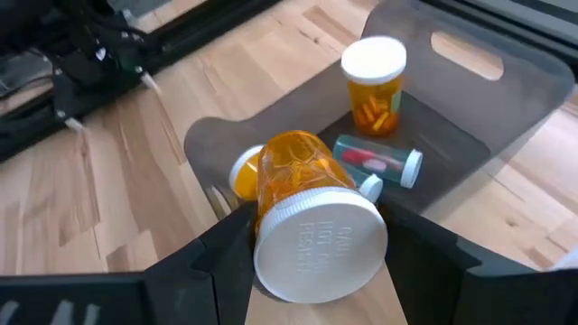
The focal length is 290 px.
[INFO] the white cap at pixel 321,238 span across (mm): 41
[INFO] the white cap at pixel 321,238 camera distance (mm): 89
